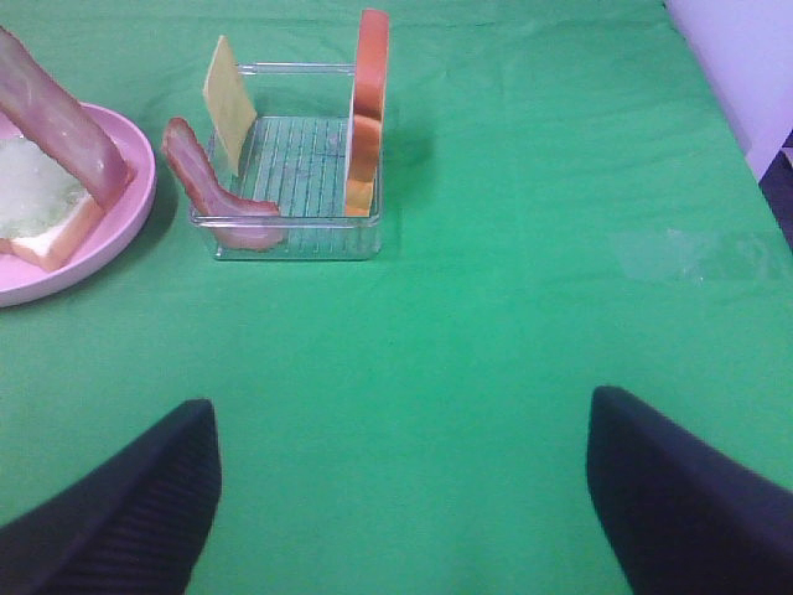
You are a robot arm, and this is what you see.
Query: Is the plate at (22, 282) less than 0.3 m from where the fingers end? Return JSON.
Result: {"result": false}
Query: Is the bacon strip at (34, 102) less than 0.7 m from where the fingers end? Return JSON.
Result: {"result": true}
